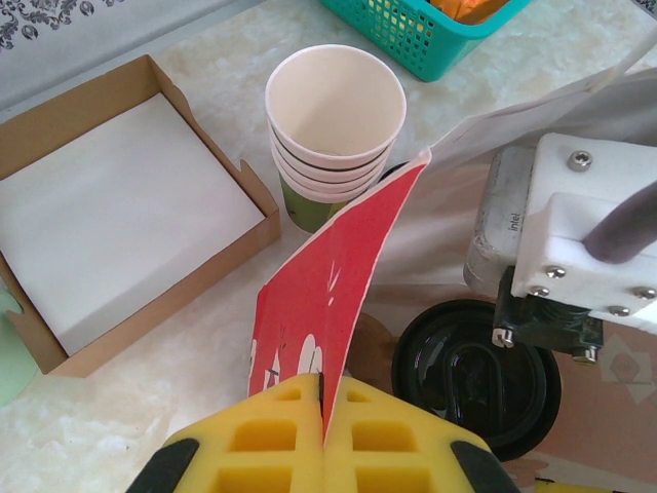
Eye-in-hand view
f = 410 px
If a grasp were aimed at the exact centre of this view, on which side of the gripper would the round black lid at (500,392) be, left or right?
right
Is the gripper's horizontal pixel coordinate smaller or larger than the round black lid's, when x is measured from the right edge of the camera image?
larger
